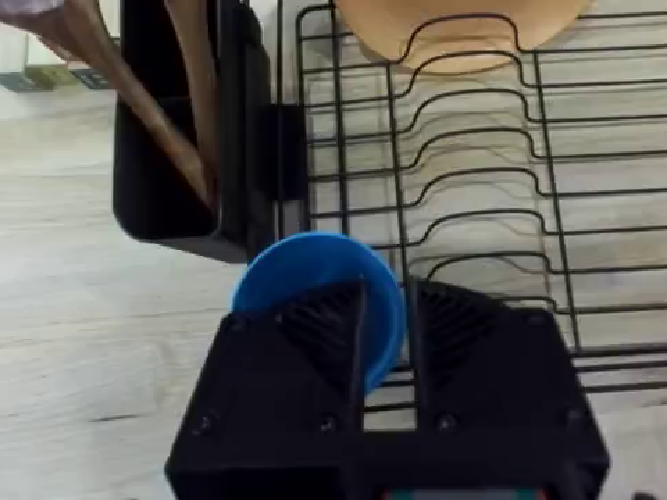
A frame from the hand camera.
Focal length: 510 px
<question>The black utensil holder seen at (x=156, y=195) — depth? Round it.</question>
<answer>It's roughly 0.28 meters from the lens.</answer>
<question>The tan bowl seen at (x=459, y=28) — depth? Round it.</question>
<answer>It's roughly 0.35 meters from the lens.</answer>
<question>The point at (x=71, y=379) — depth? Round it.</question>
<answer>It's roughly 0.37 meters from the lens.</answer>
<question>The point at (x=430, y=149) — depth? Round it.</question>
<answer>It's roughly 0.37 meters from the lens.</answer>
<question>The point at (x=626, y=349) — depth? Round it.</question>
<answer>It's roughly 0.33 meters from the lens.</answer>
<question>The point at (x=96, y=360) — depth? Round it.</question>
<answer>It's roughly 0.37 meters from the lens.</answer>
